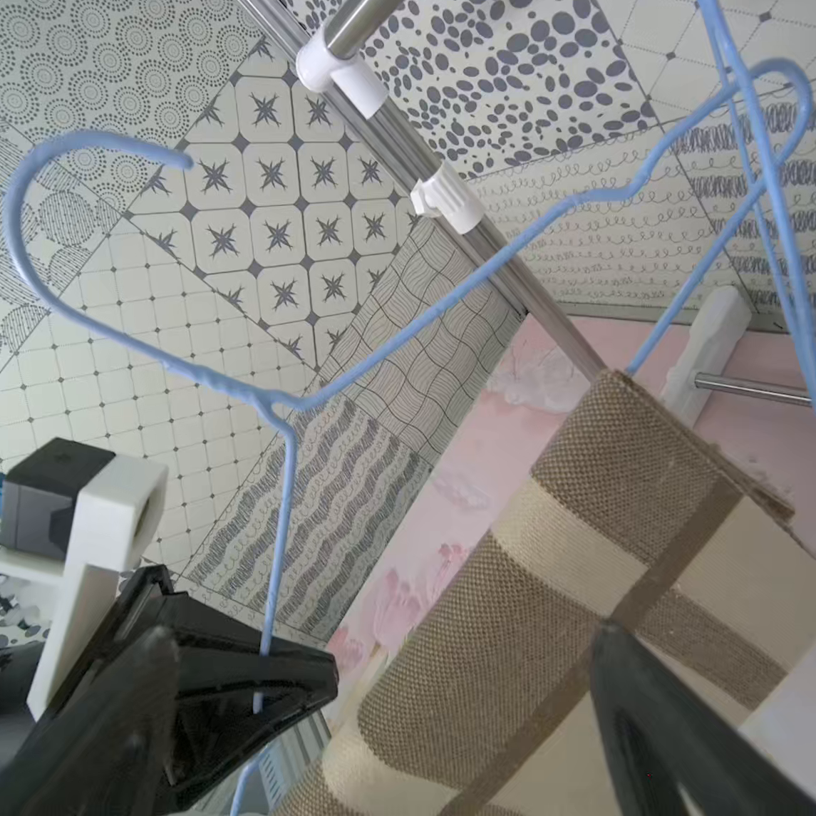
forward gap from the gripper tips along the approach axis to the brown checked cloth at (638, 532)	3.5 in
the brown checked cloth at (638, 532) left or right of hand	right
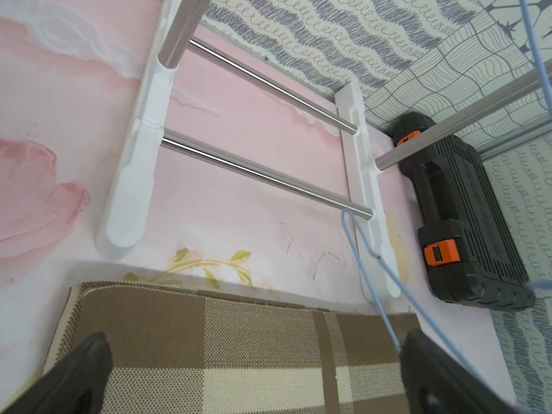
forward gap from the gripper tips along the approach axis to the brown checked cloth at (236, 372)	4.3 in
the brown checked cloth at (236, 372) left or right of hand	left
